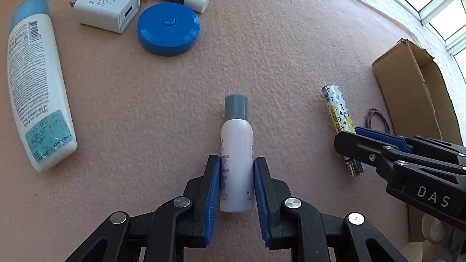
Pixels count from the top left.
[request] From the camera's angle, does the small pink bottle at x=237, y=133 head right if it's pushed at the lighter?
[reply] yes
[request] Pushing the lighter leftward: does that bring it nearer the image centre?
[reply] yes
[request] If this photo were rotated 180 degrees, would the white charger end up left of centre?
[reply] no
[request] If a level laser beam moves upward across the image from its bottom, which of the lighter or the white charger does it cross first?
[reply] the lighter
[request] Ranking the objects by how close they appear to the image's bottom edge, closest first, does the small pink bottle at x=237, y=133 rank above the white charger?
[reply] yes
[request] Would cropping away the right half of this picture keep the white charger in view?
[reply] yes
